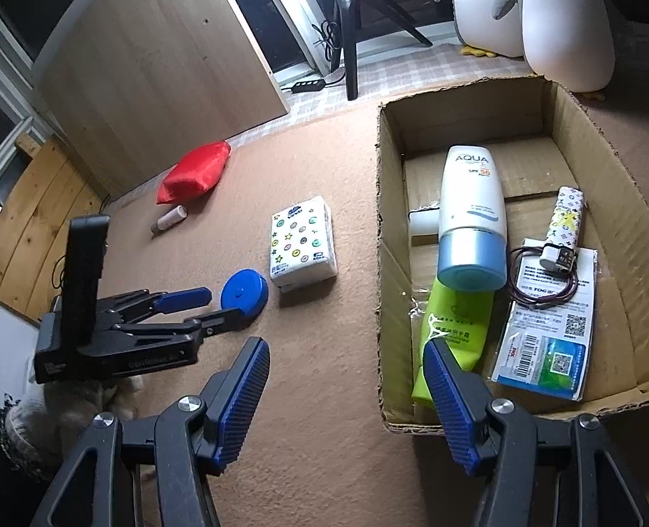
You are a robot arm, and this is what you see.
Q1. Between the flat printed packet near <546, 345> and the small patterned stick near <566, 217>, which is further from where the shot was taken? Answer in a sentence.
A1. The small patterned stick is further away.

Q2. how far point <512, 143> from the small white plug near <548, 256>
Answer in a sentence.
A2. The distance is about 5.3 inches.

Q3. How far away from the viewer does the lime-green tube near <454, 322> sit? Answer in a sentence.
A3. The depth is 6.9 inches.

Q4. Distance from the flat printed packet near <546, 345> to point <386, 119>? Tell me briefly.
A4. Roughly 8.7 inches.

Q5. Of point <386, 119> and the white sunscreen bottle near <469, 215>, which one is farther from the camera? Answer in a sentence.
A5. Point <386, 119> is farther.

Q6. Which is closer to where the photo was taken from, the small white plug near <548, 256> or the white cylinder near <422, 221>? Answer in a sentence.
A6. It looks like the small white plug is nearer.

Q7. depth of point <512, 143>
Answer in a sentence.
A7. Point <512, 143> sits about 9.4 inches away.

